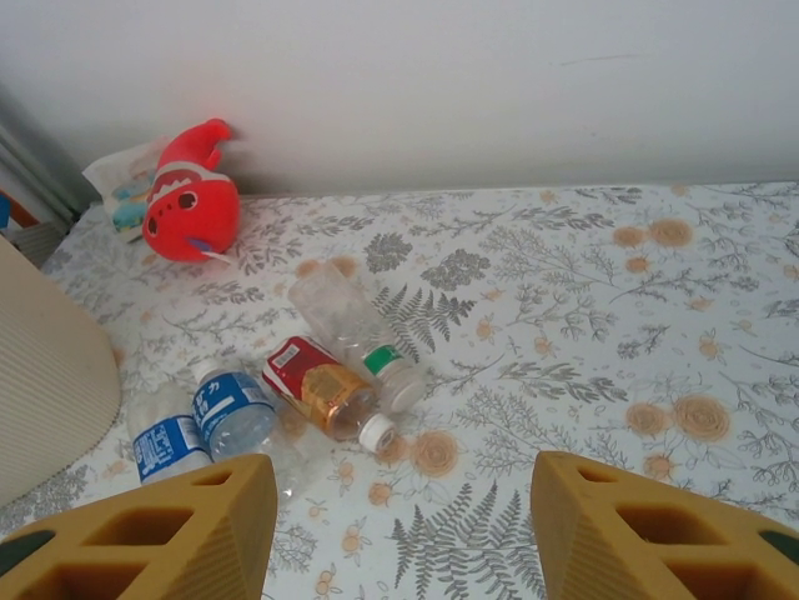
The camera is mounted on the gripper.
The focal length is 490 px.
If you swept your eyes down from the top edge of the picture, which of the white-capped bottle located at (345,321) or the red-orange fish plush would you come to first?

the red-orange fish plush

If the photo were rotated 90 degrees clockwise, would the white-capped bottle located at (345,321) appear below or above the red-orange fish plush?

below

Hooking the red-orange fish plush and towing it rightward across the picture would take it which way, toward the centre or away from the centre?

toward the centre

